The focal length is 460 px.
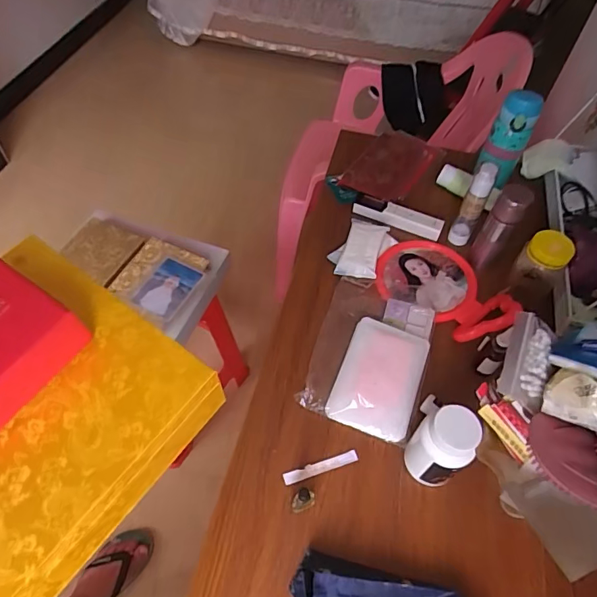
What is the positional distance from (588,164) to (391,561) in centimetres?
70.2

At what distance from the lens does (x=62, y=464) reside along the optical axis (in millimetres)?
335

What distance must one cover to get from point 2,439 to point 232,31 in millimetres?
2439

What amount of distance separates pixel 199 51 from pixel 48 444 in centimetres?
260.8

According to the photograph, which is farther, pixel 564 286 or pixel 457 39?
pixel 457 39

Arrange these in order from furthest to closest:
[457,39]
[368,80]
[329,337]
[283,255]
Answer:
[457,39], [283,255], [368,80], [329,337]

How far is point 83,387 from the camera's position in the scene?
0.363 meters

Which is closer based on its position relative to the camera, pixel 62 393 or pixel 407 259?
pixel 62 393

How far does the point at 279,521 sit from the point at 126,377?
0.255 meters

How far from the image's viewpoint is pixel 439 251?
0.725 m

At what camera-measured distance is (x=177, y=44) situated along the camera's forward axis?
2.565 meters

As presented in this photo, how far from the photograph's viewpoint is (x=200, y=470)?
1.257 m

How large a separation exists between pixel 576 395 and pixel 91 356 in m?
0.385

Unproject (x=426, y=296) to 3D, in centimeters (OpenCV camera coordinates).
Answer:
(18.5, -0.3, 67.3)

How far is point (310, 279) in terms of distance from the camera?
2.346ft

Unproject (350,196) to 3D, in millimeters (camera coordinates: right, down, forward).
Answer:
(90, -174, 792)

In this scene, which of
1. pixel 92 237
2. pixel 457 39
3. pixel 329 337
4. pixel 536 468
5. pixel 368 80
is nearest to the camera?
pixel 536 468

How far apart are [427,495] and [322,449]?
0.426 ft

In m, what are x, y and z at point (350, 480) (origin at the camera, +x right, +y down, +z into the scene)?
(0.060, 0.211, 0.539)

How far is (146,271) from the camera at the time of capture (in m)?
0.944

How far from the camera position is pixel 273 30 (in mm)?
2268

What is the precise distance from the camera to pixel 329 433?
0.564 meters
